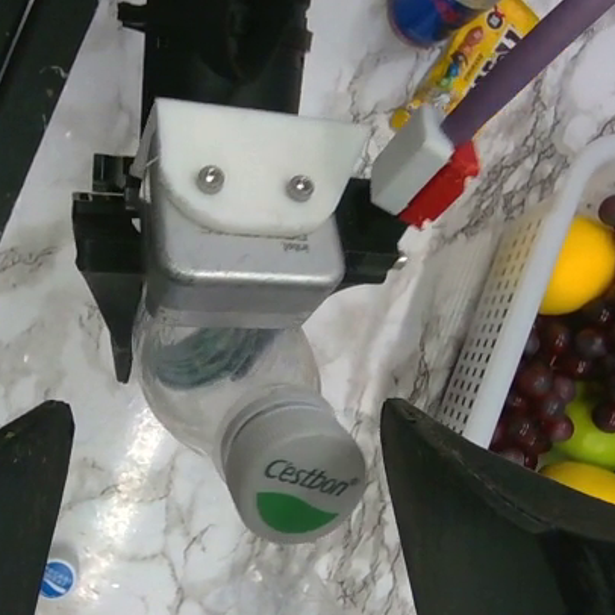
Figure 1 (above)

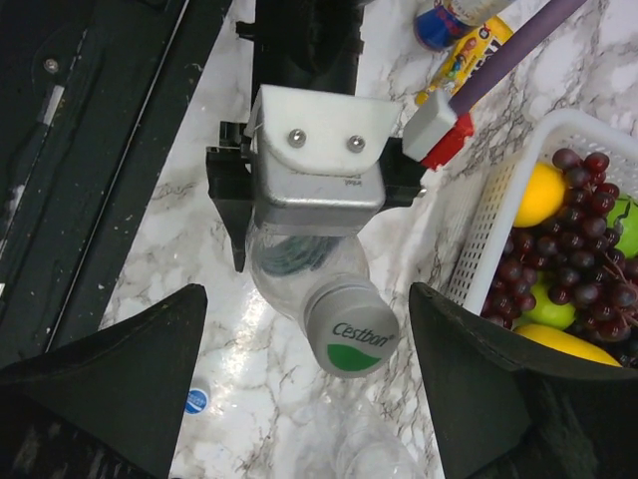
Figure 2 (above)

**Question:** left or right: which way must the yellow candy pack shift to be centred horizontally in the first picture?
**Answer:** left

